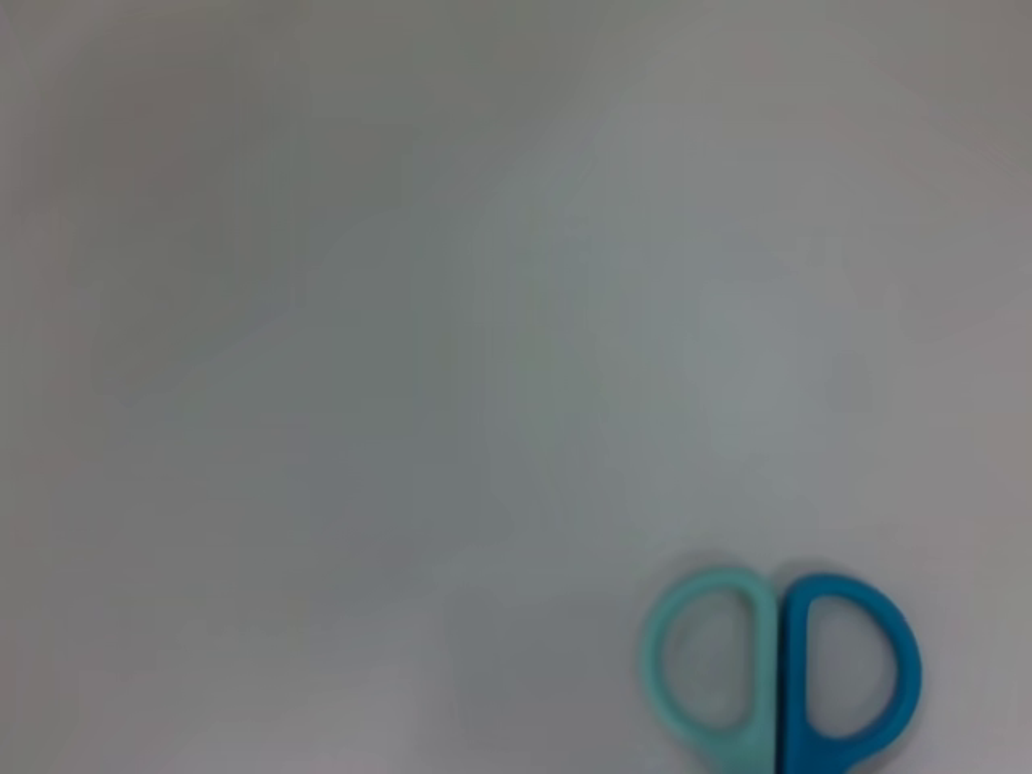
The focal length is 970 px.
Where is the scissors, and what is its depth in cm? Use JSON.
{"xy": [776, 740], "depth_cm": 19.3}
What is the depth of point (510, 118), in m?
0.227
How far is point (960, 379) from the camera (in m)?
0.206
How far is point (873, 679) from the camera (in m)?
0.193
